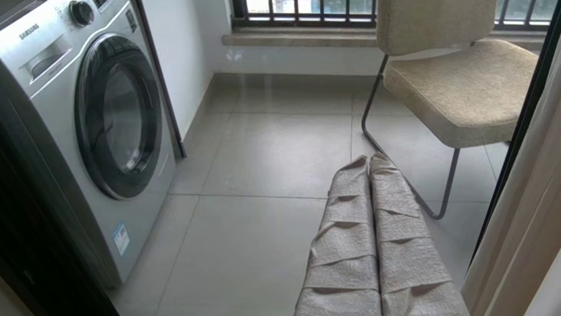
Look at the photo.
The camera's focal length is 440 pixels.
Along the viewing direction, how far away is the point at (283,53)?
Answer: Estimated at 214.7 cm.
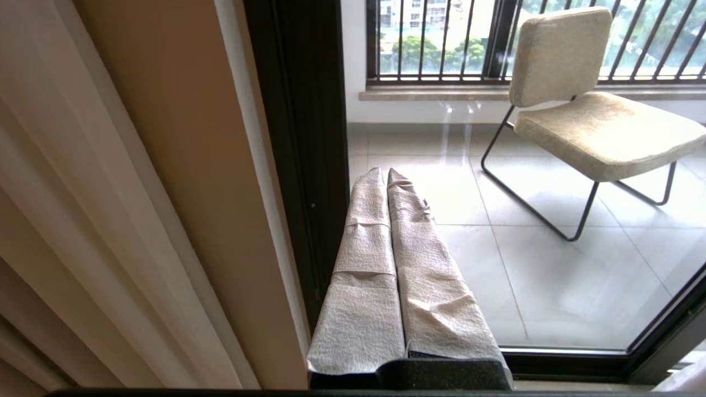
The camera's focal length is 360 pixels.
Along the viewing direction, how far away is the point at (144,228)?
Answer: Estimated at 52.9 cm.
